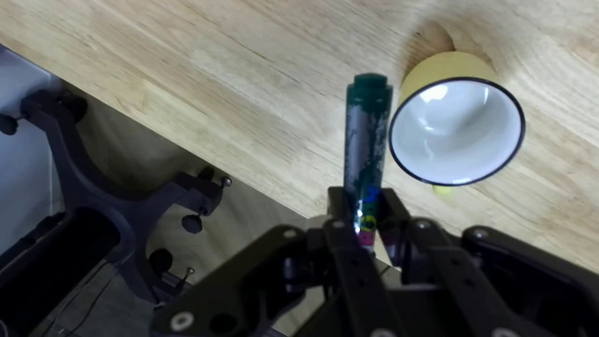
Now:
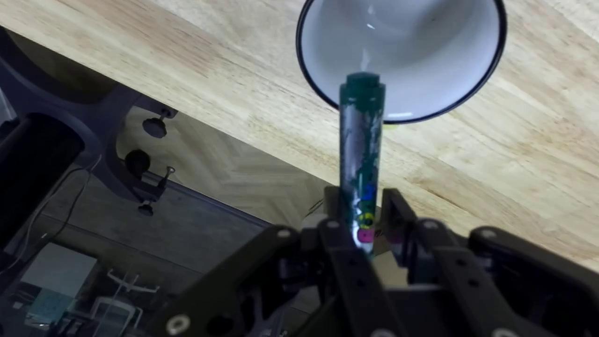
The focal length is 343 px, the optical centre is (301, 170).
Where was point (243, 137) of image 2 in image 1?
[308, 215]
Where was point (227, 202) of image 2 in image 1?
hidden
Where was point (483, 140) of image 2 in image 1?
[513, 216]
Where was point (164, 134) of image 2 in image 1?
[199, 229]
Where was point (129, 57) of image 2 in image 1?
[233, 148]
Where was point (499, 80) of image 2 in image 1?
[519, 166]
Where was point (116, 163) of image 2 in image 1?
[143, 259]
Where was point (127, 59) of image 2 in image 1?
[230, 150]
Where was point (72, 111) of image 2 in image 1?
[117, 207]
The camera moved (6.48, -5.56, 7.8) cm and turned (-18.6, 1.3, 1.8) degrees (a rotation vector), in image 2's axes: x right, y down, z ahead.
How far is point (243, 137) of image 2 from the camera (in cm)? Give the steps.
Same point in image 1: (308, 215)
Lens distortion: small
With the camera's turn undone = (308, 215) rotated by (18.6, -1.3, -1.8) degrees = (300, 102)
Parallax in x = 300 − 243 = 57 px
Pixels from centre = 300 − 301 = -1 px
Depth = (focal length × move right − pixels from centre × move ahead) / parallax = (343 × 6.48 − (-1) × 7.8) / 57 = (2222.64 − (-7.8)) / 57 = 2230.44 / 57 = 39.1 cm
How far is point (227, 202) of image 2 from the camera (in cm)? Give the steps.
Same point in image 1: hidden, so can't triangulate
Depth ≈ 203.7 cm
